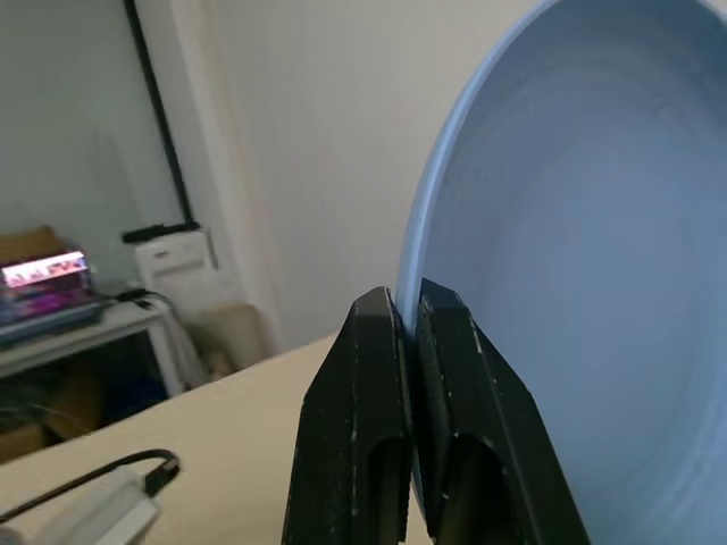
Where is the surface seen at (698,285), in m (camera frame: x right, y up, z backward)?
(0.121, -0.005, -0.158)

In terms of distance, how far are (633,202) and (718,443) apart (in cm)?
9.0

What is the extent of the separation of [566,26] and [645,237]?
2.94 inches

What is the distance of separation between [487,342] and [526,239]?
0.066m

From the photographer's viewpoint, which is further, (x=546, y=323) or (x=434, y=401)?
(x=546, y=323)

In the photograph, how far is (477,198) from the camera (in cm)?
11.7

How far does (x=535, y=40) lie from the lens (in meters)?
0.110

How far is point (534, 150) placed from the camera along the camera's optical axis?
12.7 centimetres

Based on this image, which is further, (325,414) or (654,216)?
(654,216)

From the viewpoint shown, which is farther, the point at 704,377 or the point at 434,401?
the point at 704,377

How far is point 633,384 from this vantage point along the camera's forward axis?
0.490 ft

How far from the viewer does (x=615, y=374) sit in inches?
5.73

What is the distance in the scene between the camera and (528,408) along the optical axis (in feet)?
0.209

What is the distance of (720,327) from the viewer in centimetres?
16.0

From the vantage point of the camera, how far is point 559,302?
133 mm

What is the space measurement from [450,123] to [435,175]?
0.038 ft

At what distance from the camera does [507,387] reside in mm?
65

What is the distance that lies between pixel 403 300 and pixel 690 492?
0.142m

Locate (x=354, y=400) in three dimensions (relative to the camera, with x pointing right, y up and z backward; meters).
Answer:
(0.000, -0.018, -0.063)

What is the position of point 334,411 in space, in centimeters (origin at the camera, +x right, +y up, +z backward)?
(-0.3, -2.0, -6.3)

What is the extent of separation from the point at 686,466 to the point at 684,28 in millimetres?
143
